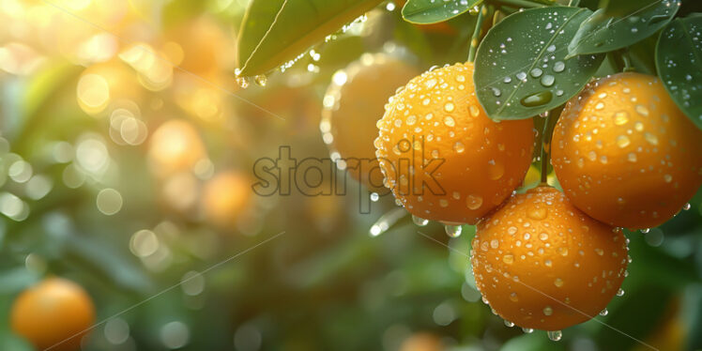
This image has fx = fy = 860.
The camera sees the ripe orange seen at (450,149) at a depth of 12.5 inches.
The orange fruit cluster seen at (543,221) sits 12.8 inches from the camera.
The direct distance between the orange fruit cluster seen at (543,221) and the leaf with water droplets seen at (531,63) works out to 2.4 inches.
